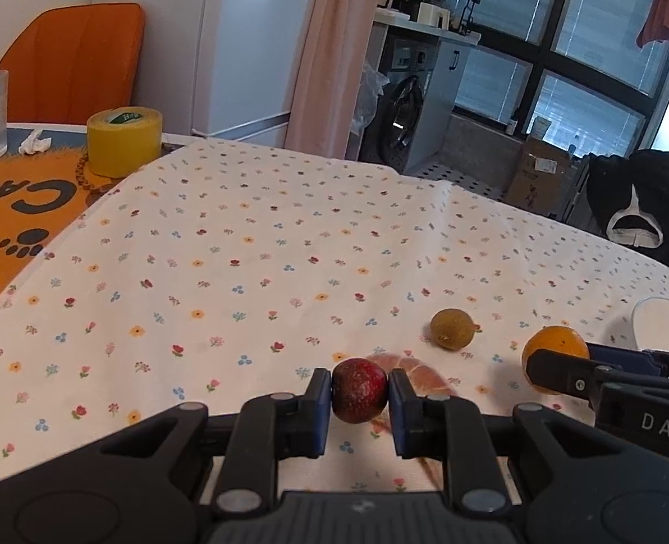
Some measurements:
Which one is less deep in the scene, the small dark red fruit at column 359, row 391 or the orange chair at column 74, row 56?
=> Going with the small dark red fruit.
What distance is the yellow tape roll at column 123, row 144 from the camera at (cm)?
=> Around 35.2cm.
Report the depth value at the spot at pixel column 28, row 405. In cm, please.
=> Around 16.1cm.
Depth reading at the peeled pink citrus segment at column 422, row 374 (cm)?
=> I'd say 20.9cm.
